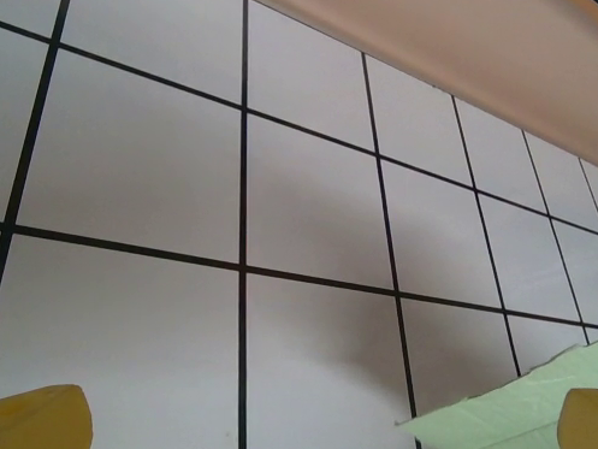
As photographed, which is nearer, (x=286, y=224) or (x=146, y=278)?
(x=146, y=278)

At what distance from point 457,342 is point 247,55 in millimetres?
223

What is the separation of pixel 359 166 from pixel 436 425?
174 mm

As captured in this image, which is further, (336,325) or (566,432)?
(336,325)

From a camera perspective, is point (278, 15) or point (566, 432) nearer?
point (566, 432)

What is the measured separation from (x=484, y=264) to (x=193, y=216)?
0.709ft

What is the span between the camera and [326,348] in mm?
240

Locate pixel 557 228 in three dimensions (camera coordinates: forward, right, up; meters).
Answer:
(0.419, 0.234, -0.003)

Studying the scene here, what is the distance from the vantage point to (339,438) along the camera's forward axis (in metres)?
0.222

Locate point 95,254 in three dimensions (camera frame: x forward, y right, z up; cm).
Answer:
(20.2, -8.5, -1.3)

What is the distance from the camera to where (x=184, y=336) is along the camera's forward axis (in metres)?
0.206

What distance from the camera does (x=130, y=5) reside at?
271 millimetres

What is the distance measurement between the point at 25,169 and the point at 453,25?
1.120ft

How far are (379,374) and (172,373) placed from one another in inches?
4.35

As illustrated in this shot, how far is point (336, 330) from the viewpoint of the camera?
9.76 inches

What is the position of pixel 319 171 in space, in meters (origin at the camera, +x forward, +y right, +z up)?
(0.292, 0.013, 0.032)

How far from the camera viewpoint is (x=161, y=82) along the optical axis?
259 mm

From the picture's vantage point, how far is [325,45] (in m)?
0.351

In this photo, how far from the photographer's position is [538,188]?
0.432 m

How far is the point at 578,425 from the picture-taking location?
0.086 m

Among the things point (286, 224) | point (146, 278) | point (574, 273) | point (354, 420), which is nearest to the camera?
point (146, 278)

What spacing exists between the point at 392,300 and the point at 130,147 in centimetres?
16.5

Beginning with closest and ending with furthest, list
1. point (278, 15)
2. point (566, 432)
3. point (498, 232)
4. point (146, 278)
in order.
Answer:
1. point (566, 432)
2. point (146, 278)
3. point (278, 15)
4. point (498, 232)
